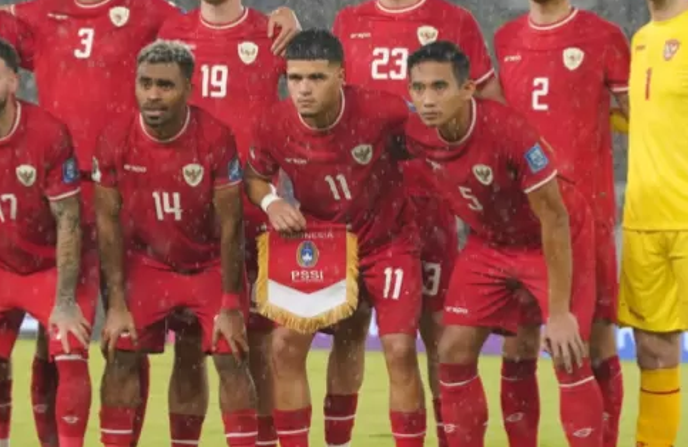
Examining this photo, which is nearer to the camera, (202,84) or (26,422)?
(202,84)

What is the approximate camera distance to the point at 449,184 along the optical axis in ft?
41.8

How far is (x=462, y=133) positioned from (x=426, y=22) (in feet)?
5.23

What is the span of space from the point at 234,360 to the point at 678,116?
185 centimetres

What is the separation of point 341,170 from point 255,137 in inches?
14.5

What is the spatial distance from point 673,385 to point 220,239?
1.79 meters

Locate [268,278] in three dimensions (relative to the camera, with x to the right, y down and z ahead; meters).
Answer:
(-0.26, 0.19, 13.27)

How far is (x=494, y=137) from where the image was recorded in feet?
40.9

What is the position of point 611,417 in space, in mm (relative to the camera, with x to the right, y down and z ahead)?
(938, 681, 13674)

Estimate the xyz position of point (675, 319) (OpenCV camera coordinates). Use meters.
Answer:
(1.07, 0.31, 12.61)

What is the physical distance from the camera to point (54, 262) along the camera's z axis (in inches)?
545

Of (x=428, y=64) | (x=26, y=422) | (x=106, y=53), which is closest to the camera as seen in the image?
(x=428, y=64)

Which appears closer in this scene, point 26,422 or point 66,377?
point 66,377

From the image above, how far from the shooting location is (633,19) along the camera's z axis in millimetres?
42825

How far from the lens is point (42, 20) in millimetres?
14781

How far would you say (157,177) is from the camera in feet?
44.2

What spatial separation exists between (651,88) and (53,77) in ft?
9.21

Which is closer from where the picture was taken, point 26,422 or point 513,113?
point 513,113

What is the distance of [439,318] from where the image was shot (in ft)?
46.5

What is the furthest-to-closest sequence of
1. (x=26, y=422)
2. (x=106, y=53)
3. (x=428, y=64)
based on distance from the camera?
1. (x=26, y=422)
2. (x=106, y=53)
3. (x=428, y=64)

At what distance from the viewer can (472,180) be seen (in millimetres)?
12599

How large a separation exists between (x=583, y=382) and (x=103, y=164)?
1.98 m

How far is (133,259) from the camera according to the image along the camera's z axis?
13769 mm
